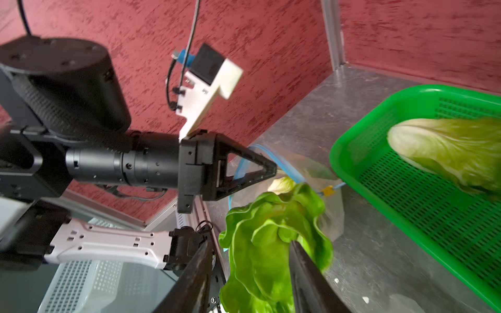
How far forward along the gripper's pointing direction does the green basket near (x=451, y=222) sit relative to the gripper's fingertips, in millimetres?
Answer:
162
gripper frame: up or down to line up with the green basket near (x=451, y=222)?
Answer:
down
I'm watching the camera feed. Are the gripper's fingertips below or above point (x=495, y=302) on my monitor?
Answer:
above
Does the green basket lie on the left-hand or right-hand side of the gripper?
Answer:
right
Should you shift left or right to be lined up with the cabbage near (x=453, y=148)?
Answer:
right
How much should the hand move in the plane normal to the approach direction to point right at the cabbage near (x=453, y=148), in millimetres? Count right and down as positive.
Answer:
[337, 34]
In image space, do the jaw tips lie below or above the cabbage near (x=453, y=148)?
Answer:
below
